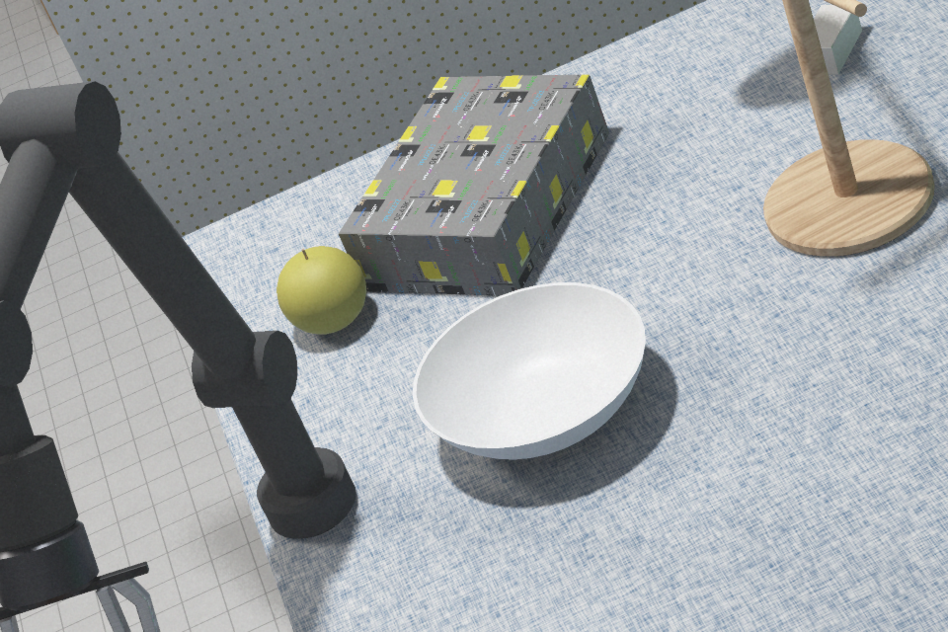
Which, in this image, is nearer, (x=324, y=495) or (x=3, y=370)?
(x=3, y=370)

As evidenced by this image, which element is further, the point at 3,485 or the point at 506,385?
the point at 506,385

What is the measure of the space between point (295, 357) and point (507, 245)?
0.844ft

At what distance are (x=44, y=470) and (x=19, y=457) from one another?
2.0cm

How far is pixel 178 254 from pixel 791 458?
463mm

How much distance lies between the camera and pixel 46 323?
3830 mm

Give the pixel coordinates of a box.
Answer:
(836,36)

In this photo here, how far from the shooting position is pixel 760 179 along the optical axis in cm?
192.8

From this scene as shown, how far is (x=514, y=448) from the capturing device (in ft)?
5.546

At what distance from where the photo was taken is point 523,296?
1828 mm

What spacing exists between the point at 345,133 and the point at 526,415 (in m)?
0.727

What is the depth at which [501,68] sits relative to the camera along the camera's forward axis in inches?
96.37

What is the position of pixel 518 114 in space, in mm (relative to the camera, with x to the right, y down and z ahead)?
(39, -175, 1996)

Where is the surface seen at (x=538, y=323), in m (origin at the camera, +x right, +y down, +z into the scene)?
(0.051, 0.006, 1.830)

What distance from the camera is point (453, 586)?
1.670 m

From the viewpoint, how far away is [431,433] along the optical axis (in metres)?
1.810

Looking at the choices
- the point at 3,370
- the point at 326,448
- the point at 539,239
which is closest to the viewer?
the point at 3,370

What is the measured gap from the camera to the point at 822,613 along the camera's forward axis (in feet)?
5.051
